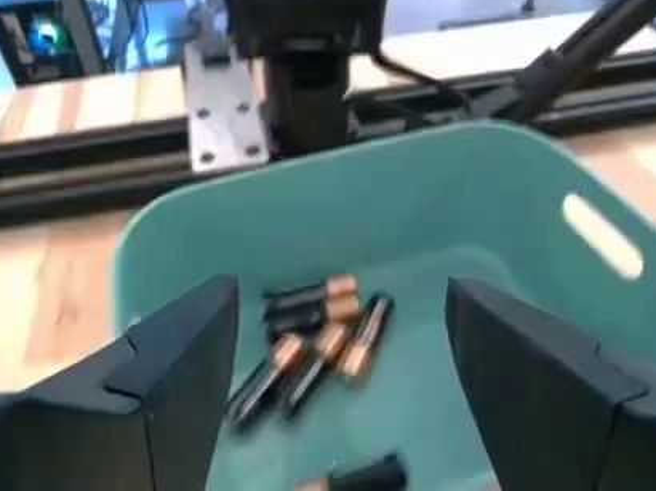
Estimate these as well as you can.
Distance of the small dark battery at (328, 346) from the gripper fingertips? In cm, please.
14.2 cm

